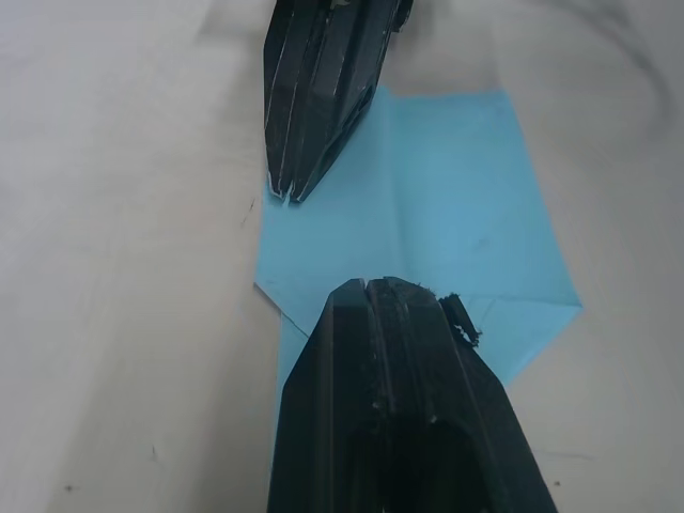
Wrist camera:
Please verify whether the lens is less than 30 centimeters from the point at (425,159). yes
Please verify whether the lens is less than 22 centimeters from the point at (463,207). yes
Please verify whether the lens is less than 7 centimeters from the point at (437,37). no
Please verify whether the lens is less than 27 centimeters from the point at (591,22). yes
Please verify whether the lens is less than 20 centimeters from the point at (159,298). yes
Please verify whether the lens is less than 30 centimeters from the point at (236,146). yes
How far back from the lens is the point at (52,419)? 9.2 centimeters
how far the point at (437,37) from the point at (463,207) 7.8 centimeters
